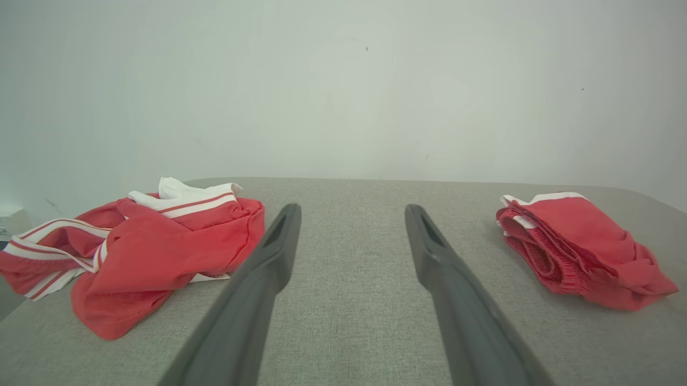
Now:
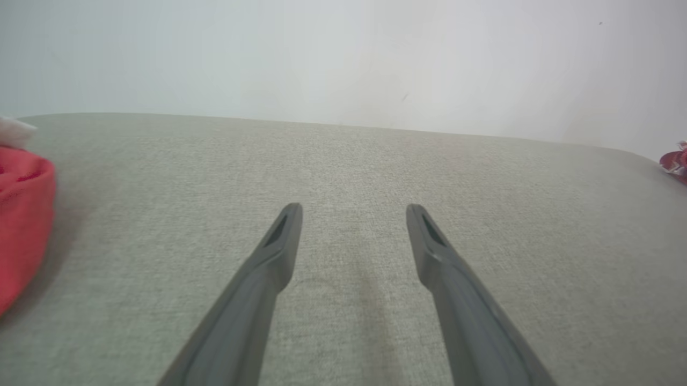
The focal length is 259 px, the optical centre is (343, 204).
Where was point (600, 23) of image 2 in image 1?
[582, 89]
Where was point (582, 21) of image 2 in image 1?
[565, 90]
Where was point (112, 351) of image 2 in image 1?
[296, 272]
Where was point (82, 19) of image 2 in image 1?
[219, 119]
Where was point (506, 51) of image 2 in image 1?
[504, 118]
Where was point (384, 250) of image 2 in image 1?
[404, 243]
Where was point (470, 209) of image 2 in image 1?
[455, 227]
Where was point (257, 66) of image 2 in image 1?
[323, 142]
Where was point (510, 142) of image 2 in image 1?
[503, 186]
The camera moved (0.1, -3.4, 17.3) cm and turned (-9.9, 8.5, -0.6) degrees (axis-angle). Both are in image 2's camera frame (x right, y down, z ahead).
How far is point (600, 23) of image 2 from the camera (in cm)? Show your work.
Match in image 1: (582, 89)
Lens distortion: too large to triangulate
Estimated depth ≈ 47.7 cm
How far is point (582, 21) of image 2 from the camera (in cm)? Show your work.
Match in image 1: (565, 90)
Lens distortion: too large to triangulate
Estimated depth ≈ 47.1 cm
